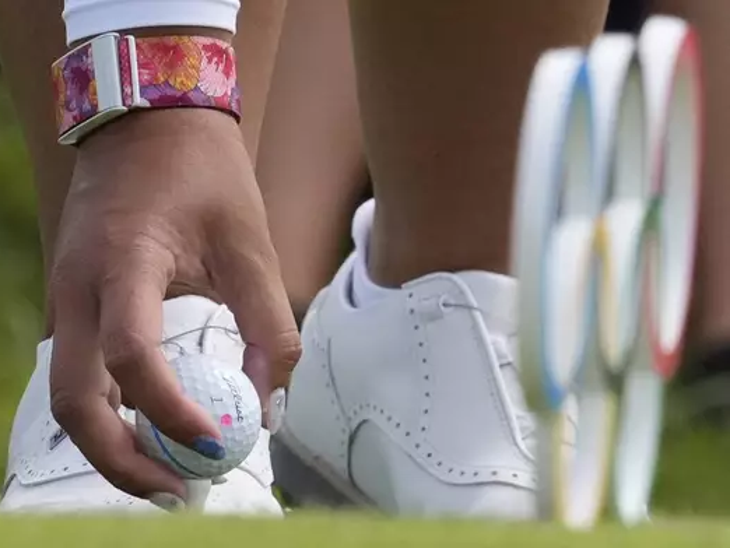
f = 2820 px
The length of the blue ring is about 12.4cm.
The white golf ball at (221, 408) is approximately 4.1cm in width.
The span of the white golf shoe at (409, 401) from edge to edge is 10.3cm.
